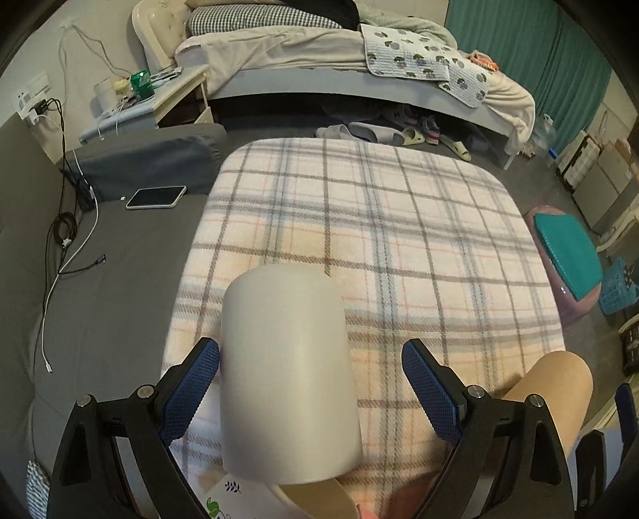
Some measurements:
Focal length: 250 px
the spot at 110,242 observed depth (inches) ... 17
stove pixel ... not in frame
